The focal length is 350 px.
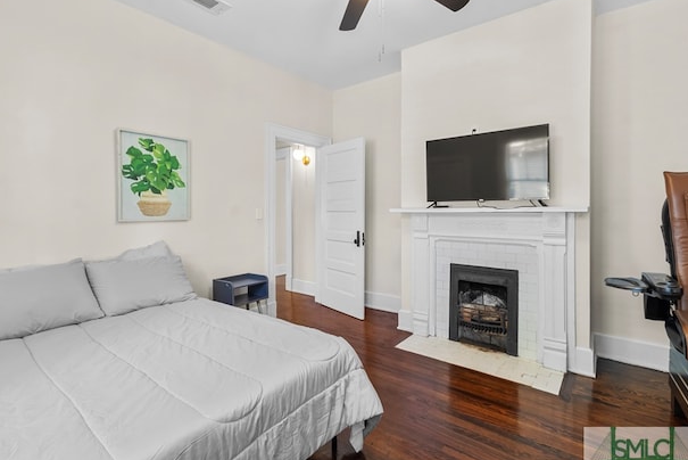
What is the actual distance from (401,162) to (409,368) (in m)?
2.07

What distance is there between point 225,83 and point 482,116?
8.17 feet

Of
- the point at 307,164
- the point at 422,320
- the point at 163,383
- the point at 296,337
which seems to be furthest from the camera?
the point at 307,164

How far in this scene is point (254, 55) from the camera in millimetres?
3667

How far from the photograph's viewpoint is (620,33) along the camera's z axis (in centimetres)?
293

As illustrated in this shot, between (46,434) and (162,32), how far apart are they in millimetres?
3102

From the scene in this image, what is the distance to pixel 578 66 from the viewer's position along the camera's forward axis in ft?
8.98

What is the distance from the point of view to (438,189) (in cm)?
334

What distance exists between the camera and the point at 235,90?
358 cm

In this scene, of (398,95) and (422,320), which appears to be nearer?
(422,320)

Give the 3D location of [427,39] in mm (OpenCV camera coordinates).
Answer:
(801, -1846, 3430)

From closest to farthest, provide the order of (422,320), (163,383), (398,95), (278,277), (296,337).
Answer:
(163,383) < (296,337) < (422,320) < (398,95) < (278,277)

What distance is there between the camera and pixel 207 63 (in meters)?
3.32

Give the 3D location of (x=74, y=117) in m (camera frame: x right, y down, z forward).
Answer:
(-1.94, -0.80, 2.48)

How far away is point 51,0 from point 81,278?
1927mm

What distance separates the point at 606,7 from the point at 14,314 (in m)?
4.63

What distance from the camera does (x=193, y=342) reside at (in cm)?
176

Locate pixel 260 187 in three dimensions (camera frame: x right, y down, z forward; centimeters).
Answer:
(-91, -47, 383)

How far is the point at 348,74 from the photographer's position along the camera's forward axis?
4.21 meters

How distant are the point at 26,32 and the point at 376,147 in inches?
130

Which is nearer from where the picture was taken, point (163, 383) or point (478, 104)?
point (163, 383)

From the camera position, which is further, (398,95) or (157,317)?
(398,95)

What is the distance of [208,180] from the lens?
335 centimetres
